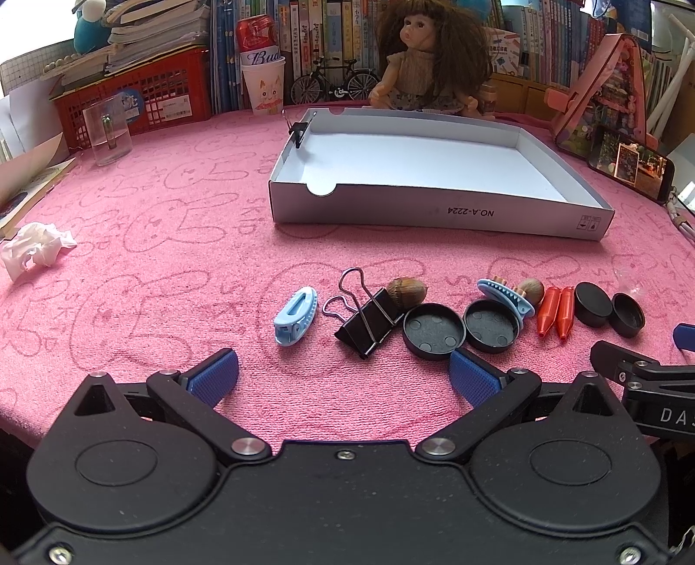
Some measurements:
Question: To switch this shot from landscape to portrait, suppose you rotate it a quarter turn to the left, counterclockwise. Would the black cap seen at [592, 303] then sit above or below the big black binder clip seen at [372, 320]?
Answer: above

Question: Splitting the image with a vertical line between the black cap seen at [592, 303] and the blue clip seen at [293, 320], is the black cap seen at [592, 303] in the right or left part?
Answer: right

